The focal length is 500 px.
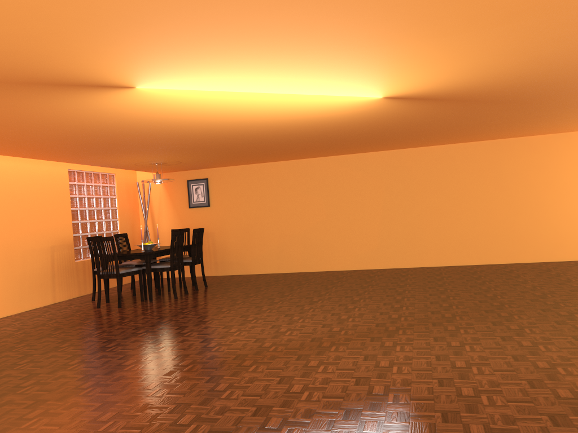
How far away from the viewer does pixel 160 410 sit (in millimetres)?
2439

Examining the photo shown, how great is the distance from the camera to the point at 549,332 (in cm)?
330

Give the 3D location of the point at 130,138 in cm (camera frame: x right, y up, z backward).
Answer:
(-147, 73, -465)

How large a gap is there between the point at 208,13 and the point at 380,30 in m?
0.80

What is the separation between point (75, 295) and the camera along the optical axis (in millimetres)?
6656

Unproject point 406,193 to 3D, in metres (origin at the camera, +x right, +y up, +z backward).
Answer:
(1.68, 0.33, -7.20)

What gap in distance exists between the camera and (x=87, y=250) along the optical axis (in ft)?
22.8

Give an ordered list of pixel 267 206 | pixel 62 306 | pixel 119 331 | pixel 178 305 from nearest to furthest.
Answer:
pixel 119 331, pixel 178 305, pixel 62 306, pixel 267 206

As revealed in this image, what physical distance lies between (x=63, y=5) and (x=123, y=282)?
253 inches

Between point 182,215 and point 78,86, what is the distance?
535cm

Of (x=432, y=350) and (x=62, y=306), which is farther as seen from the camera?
(x=62, y=306)

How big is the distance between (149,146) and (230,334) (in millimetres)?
2345

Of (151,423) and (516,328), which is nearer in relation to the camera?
(151,423)

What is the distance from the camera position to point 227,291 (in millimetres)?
6174

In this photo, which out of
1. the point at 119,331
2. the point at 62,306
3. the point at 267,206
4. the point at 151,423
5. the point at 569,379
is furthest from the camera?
the point at 267,206

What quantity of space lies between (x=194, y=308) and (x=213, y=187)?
10.3 feet

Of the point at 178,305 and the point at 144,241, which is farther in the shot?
the point at 144,241

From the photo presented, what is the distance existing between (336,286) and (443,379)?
133 inches

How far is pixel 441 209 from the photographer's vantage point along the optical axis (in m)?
7.09

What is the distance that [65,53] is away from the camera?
2278 millimetres

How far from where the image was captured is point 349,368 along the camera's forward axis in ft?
9.40

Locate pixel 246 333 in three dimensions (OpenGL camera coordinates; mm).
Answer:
(-328, -914, -3904)

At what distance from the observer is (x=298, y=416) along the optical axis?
224cm
